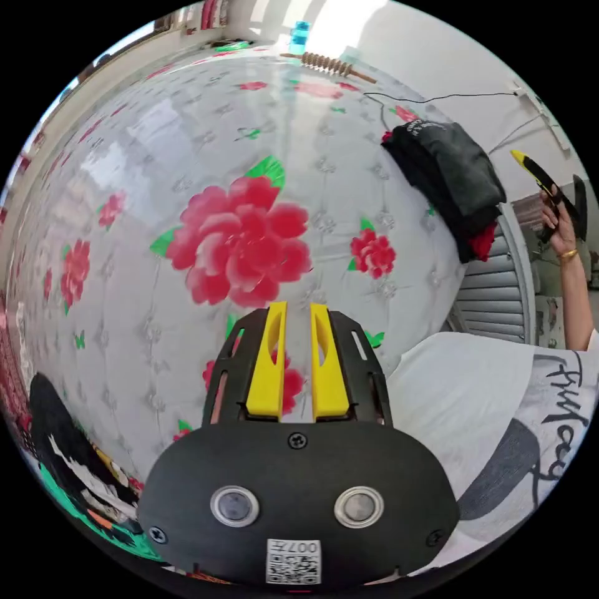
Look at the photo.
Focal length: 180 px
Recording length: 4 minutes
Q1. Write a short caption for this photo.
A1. Gripper over a covered bed-like surface

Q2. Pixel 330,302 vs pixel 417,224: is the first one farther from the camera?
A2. no

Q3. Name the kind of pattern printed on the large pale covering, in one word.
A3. Floral

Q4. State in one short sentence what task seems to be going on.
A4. Someone seems to be using hand-held grippers to handle clothes.

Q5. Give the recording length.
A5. 4 minutes

